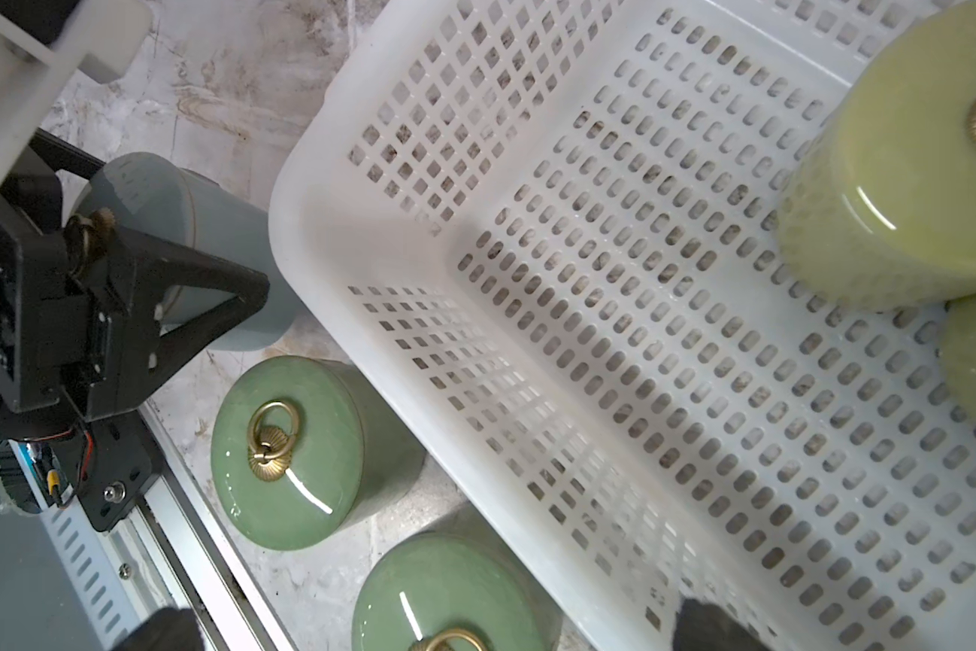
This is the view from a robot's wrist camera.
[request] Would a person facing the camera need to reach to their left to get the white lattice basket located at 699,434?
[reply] Yes
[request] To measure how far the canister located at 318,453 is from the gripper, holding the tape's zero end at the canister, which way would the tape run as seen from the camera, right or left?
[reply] Right
